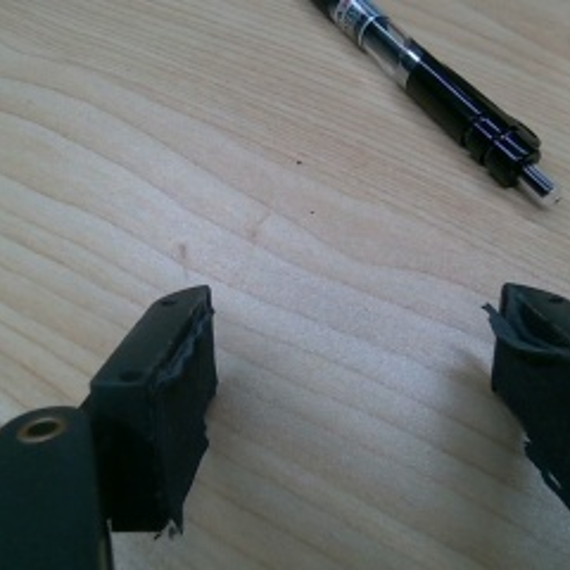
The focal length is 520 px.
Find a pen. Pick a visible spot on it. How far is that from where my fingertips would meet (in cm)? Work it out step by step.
Where the fingertips would meet: at (351, 314), depth ≈ 11.2 cm
Pen: at (502, 143), depth ≈ 12.9 cm
Forward = object depth - fingertip depth = 12.9 - 11.2 = 1.7 cm
Right of the fingertips ≈ 3.9 cm
Down from the fingertips ≈ -4.2 cm
Straight-line distance = √(forward² + right² + down²) = √(1.7² + 3.9² + (-4.2)²) = 6.0 cm
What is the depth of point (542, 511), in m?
0.09
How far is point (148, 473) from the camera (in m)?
0.06
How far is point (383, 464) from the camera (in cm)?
9.9
